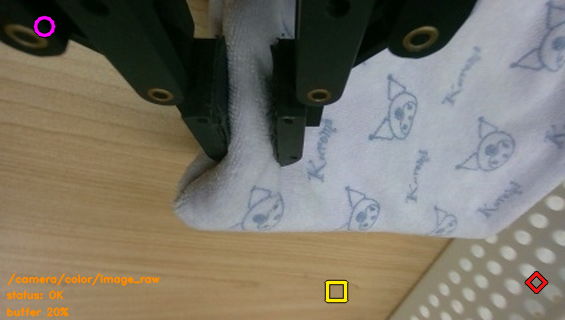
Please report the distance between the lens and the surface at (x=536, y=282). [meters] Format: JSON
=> {"answer_m": 0.179}
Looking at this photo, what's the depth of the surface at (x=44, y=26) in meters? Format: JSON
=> {"answer_m": 0.053}
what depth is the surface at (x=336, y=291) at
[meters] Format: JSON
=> {"answer_m": 0.236}
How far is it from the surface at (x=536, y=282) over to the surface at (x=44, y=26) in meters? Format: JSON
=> {"answer_m": 0.258}
